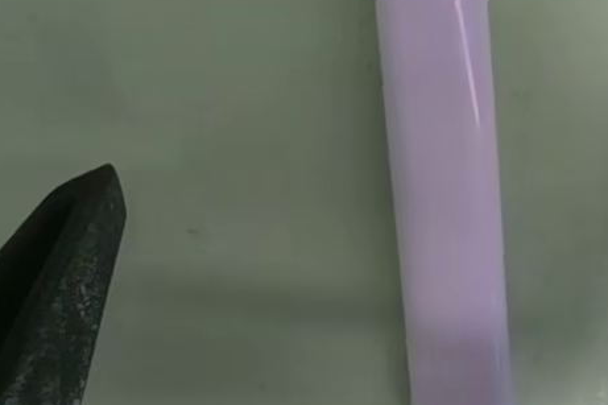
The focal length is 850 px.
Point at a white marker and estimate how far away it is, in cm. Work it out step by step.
Position in the image: (441, 145)
Edge pixels: (391, 184), (499, 175)
Span in pixels = √((499 - 391)² + (184 - 175)²) = 108 px
Actual span ≈ 1.6 cm
Depth = focal length × actual span / span in pixels = 850 × 1.6 / 108 = 12.6 cm
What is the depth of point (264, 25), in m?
0.131
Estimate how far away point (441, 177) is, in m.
0.122
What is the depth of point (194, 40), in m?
0.132
